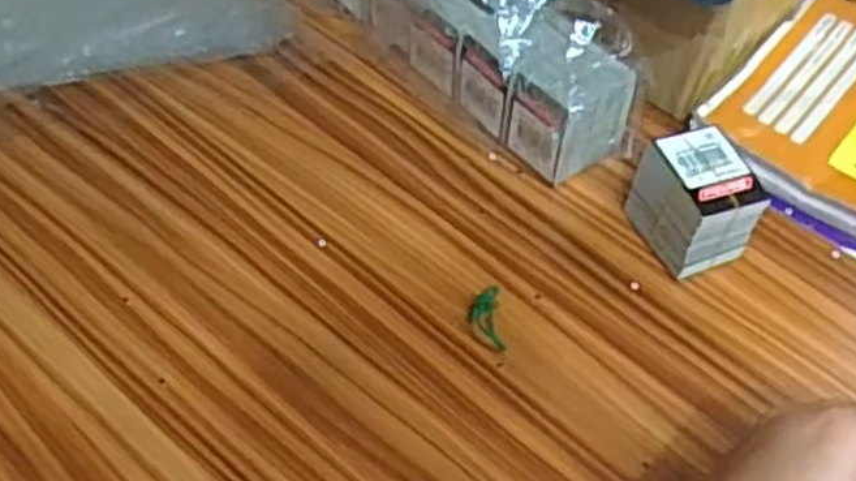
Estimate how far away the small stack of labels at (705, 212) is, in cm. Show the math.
Edge pixels: (649, 142), (739, 256)
True size ≈ 7.1 cm
Size in pixels = √((739 - 649)² + (256 - 142)²) = 145 px
Focal length ≈ 960 px
Depth = focal length × true size / size in pixels = 960 × 7.1 / 145 = 47.0 cm
